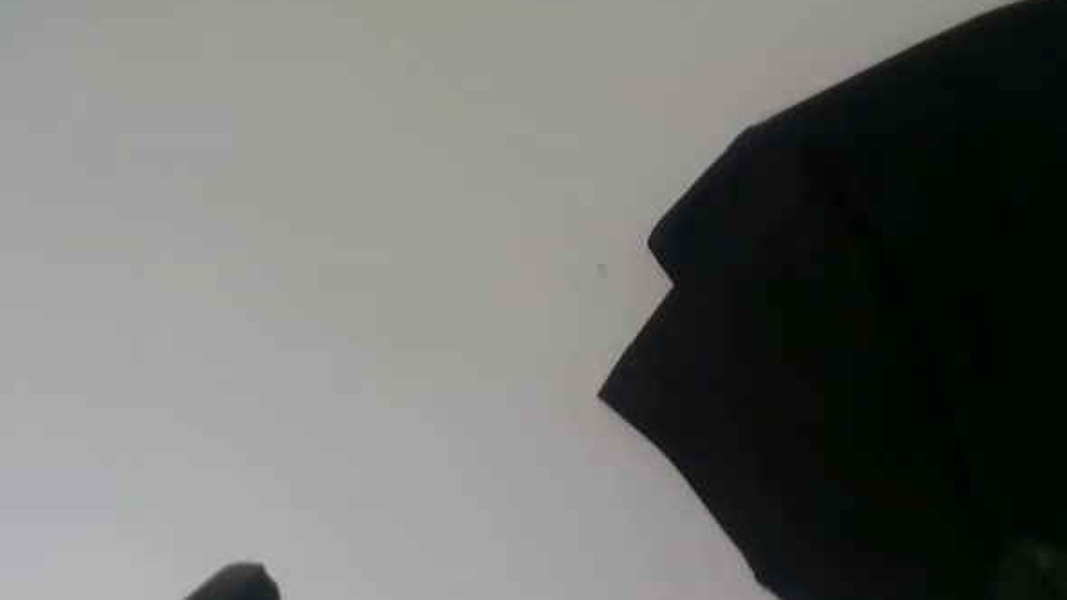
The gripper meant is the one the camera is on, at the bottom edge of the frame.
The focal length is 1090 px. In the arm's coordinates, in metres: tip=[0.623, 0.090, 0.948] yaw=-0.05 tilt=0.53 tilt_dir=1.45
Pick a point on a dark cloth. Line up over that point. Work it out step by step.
Dark cloth: at (894, 362)
Going straight down, the gripper lands at: (567, 507)
Error right in the picture ~ 0.098 m
Error up in the picture ~ 0.044 m
Picture right, in the arm's axes = (cos(yaw), sin(yaw)) = (cos(-0.05), sin(-0.05)) = (0.999, -0.050)
Picture up, in the arm's axes = (-sin(yaw), cos(yaw)) = (0.050, 0.999)
Move = error right * picture right + error up * picture up = 0.098 * (0.999, -0.050) + 0.044 * (0.050, 0.999) = (0.100, 0.039) m
Target = tip + move = (0.623, 0.090) + (0.100, 0.039) = (0.723, 0.129) m
Distance to move = sqrt(0.100**2 + 0.039**2) = 0.107 m
Already lined up (within 0.02 m)? 0.107 >= 0.02, so no
